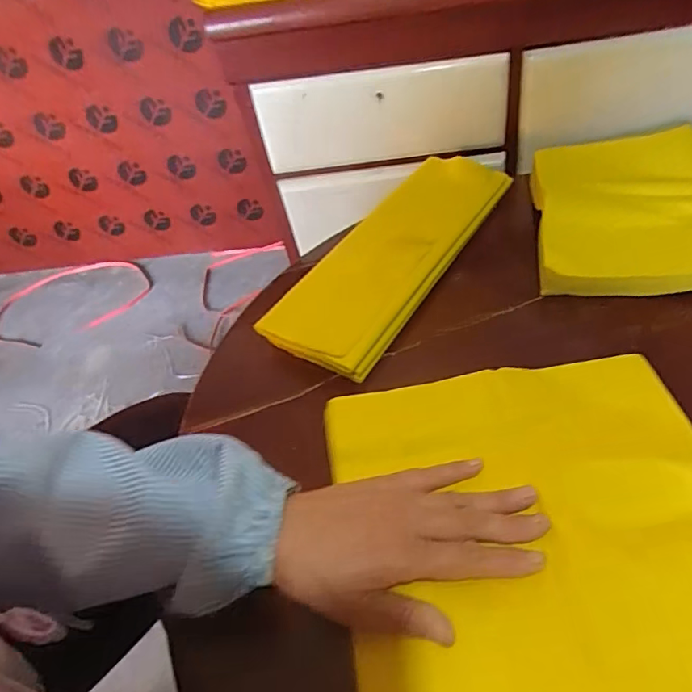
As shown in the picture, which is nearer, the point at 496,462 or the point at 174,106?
the point at 496,462

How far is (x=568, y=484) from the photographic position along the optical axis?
1.157ft

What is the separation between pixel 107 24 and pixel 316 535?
3.942ft

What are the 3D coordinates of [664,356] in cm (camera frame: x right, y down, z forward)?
(28.6, 0.9, 44.1)

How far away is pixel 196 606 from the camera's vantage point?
33.1cm

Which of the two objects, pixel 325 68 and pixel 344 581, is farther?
pixel 325 68

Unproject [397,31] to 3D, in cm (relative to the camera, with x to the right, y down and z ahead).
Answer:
(6.3, -38.0, 59.4)

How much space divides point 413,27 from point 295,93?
173 mm

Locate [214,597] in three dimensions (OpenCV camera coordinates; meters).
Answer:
(-0.081, 0.156, 0.329)

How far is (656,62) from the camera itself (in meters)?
0.59

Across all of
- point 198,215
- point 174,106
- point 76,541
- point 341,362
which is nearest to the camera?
point 76,541

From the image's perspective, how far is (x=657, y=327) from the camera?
1.484 feet

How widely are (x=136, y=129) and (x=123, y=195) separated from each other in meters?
0.20

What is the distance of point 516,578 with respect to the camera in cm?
32.6

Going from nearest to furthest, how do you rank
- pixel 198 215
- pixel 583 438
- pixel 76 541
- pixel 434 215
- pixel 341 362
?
pixel 76 541 → pixel 583 438 → pixel 341 362 → pixel 434 215 → pixel 198 215

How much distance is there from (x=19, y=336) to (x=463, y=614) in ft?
4.81

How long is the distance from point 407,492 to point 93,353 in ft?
3.92

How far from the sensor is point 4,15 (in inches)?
41.70

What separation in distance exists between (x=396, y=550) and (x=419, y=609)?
0.04 m

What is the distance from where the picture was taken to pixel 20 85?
118.0cm

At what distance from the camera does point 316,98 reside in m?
0.68

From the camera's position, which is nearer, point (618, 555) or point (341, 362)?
point (618, 555)

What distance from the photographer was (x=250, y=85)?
65.4 cm
